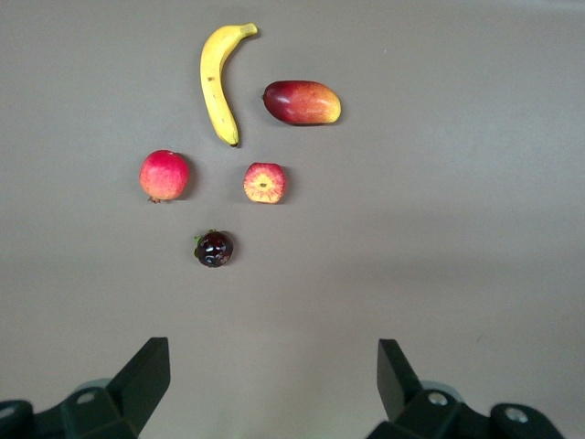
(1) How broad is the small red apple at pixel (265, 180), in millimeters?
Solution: It's about 66mm across.
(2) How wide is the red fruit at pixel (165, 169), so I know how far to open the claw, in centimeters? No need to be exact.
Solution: Just about 7cm.
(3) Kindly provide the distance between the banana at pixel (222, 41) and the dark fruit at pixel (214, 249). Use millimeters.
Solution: approx 325mm
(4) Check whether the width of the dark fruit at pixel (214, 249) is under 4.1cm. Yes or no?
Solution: no
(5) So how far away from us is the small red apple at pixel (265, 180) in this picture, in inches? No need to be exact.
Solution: Around 21in.
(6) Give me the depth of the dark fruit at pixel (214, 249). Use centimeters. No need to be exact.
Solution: Its depth is about 58cm.
